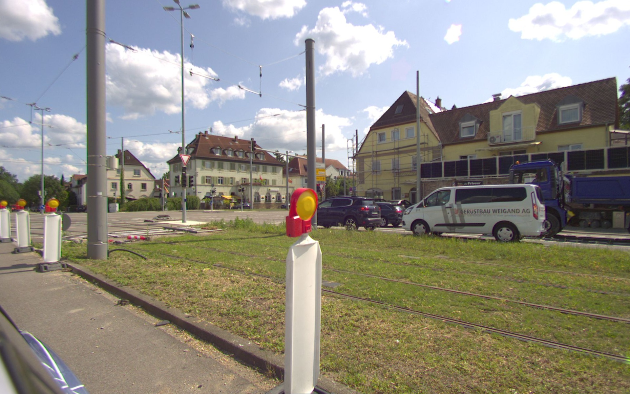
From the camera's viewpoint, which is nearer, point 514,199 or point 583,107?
point 514,199

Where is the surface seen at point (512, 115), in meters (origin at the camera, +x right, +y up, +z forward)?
(15.82, 6.12, 25.65)

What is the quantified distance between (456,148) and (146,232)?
2536 cm

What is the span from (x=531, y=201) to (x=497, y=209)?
0.97 meters

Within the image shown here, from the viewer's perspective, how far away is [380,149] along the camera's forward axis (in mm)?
34392

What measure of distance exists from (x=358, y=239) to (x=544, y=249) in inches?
215

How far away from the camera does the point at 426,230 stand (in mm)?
12643

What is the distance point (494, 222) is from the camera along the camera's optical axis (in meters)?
11.1

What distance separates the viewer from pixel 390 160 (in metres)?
33.6

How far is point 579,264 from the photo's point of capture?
7499 millimetres

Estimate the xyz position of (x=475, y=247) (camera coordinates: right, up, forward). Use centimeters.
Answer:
(487, -148, 962)

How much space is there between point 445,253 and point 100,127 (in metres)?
9.76

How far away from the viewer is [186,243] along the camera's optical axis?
38.8ft

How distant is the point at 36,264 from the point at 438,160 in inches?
1154

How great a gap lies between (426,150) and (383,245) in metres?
22.4

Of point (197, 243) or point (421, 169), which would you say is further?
point (421, 169)

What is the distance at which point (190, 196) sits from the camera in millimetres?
65860

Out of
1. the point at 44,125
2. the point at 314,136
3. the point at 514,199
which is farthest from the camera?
the point at 44,125

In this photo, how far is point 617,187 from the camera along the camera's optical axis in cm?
1231

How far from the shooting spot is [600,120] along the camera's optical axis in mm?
21975

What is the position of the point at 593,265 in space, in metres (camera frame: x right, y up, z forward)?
(6.29, -1.51, 7.27)

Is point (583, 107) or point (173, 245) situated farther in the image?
point (583, 107)

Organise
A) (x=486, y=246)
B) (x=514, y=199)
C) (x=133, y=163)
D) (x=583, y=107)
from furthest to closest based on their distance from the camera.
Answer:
1. (x=133, y=163)
2. (x=583, y=107)
3. (x=514, y=199)
4. (x=486, y=246)
